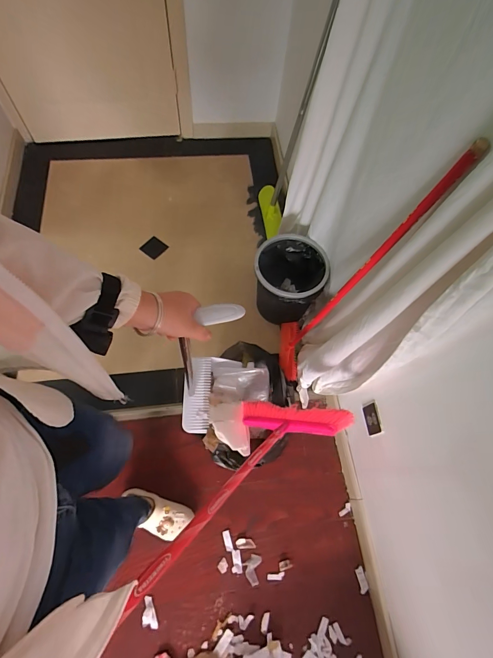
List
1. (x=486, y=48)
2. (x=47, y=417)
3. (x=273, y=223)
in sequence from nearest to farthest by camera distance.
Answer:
(x=47, y=417) < (x=486, y=48) < (x=273, y=223)

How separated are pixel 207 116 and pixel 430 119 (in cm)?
157.9

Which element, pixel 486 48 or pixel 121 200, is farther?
pixel 121 200

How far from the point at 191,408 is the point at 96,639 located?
73.2 cm

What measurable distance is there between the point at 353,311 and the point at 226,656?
104.5cm

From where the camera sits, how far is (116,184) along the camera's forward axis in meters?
1.677

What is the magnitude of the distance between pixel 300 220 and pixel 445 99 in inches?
30.92

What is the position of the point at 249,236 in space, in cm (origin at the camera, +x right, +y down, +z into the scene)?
(1.6, -45.4, 166.7)

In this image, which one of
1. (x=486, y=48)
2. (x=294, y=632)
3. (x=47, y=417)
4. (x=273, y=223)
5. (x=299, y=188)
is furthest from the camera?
(x=273, y=223)

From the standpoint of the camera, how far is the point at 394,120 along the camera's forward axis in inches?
26.24

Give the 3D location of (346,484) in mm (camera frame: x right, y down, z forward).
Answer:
(342, 534, 1164)

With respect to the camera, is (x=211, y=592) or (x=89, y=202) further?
(x=89, y=202)

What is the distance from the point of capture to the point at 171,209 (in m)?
1.699

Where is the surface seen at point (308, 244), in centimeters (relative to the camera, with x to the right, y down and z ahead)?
(22.9, -31.3, 126.5)

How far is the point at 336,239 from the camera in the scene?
1086 millimetres

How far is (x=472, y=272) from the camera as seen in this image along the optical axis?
1.576 ft

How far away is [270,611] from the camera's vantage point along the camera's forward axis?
102.6cm

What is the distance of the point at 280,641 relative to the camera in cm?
99.0

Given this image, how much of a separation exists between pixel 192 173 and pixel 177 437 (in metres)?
1.267

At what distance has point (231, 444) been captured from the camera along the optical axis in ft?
3.354

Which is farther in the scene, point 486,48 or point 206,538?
point 206,538

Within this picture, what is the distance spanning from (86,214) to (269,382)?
4.268ft

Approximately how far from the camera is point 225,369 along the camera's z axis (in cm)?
114.3
